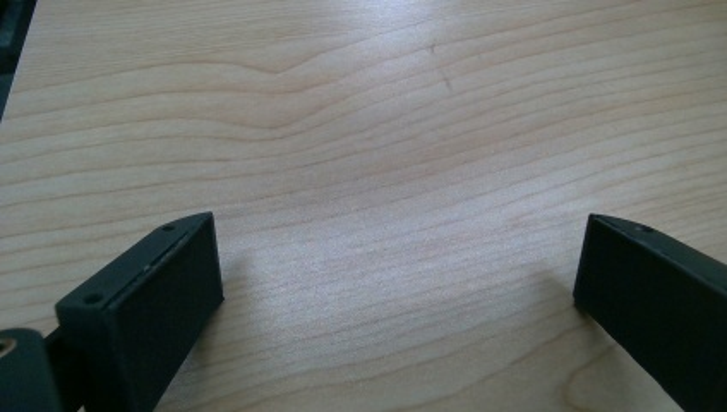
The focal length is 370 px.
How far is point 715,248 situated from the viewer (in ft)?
0.328

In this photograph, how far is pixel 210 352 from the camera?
88 millimetres

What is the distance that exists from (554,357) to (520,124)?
70mm

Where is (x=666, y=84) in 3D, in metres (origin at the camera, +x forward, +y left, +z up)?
(0.127, -0.105, 0.042)

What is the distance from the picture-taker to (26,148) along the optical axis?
0.377ft

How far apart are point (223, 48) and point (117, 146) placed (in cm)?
5.1

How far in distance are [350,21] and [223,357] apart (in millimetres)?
123

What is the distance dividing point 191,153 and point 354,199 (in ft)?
0.174

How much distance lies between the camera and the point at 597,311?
84 millimetres

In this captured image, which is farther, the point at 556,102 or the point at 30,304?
the point at 556,102

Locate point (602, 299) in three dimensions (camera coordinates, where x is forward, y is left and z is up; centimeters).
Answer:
(7.5, -4.9, -1.9)

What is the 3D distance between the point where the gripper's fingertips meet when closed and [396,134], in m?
0.029

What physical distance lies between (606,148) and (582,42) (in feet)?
0.160

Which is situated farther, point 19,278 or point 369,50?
point 369,50

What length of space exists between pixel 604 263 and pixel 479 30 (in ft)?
0.337

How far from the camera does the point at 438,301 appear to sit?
0.307 ft

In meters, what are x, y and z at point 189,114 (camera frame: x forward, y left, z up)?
(0.121, 0.056, 0.030)

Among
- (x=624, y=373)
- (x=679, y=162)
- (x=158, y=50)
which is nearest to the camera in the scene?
(x=624, y=373)

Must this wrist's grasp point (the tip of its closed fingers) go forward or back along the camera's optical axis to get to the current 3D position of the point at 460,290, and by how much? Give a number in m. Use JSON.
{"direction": "back", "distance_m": 0.018}

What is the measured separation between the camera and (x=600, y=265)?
75 millimetres

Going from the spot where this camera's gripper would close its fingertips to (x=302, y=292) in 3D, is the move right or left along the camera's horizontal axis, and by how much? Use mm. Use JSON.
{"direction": "left", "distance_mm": 26}

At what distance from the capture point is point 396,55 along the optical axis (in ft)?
0.439

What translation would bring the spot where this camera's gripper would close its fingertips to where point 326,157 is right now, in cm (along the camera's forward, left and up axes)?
(0.1, 2.1, 2.1)

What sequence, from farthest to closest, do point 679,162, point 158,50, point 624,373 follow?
point 158,50 > point 679,162 > point 624,373

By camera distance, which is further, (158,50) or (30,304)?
(158,50)

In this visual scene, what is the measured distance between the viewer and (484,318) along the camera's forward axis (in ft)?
0.301

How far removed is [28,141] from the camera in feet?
0.381
